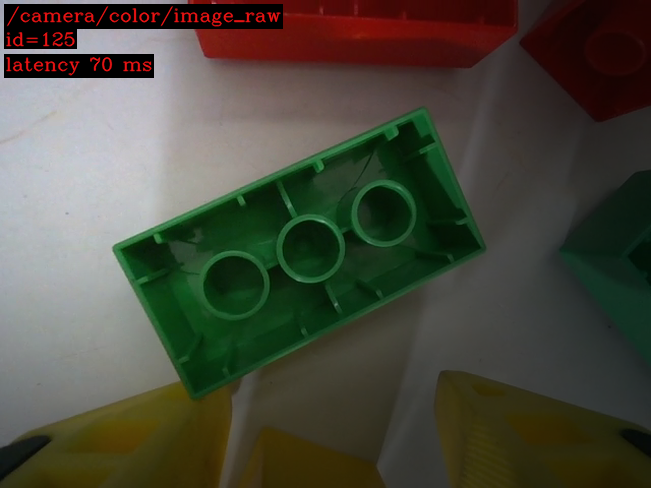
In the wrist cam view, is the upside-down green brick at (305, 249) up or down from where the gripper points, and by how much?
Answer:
Up 31 mm.
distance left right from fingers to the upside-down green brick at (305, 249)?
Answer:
Left 6 mm.
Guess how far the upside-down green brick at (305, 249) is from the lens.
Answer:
91 mm.
